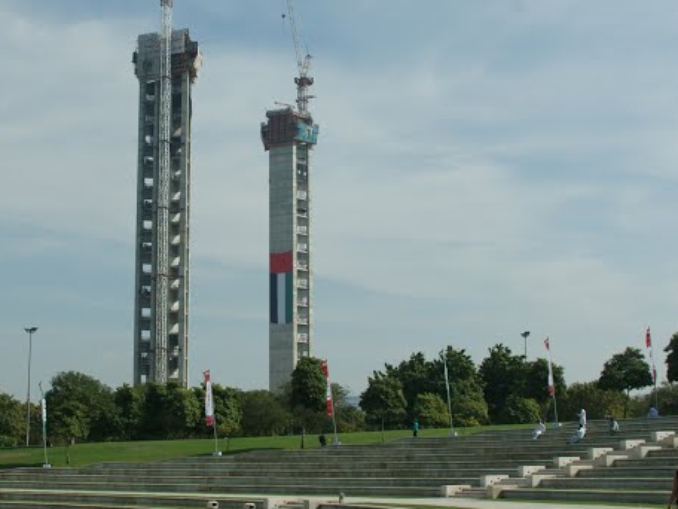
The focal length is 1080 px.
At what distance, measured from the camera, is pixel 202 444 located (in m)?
65.8

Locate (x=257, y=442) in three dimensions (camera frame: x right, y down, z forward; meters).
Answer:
(-5.21, 12.01, 68.72)

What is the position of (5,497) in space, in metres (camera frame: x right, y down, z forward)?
(-11.97, 8.74, 38.12)

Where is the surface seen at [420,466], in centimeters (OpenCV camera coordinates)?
(279, 742, 3808)

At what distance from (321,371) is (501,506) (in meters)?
46.6

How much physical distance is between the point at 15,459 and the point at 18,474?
15.5m

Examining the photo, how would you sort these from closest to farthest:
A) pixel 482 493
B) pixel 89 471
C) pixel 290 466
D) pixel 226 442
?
pixel 482 493 < pixel 290 466 < pixel 89 471 < pixel 226 442

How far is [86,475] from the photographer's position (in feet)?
160

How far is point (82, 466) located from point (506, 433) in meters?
22.0

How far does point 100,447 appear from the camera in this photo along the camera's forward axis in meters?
69.9

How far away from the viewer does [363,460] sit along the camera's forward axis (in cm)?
4335

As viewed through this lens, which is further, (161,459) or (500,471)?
(161,459)

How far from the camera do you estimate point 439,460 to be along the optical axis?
41.2 meters

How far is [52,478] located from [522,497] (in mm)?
25135

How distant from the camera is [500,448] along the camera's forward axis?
141ft

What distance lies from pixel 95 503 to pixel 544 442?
1819 centimetres

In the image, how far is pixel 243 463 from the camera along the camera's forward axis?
4534cm

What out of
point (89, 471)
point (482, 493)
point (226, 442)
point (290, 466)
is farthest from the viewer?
point (226, 442)

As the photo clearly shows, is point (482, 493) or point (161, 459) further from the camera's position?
point (161, 459)

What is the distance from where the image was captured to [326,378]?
64901 millimetres

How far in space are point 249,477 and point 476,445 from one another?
10138 mm

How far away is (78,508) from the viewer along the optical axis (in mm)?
33480

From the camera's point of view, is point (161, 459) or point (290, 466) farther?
point (161, 459)
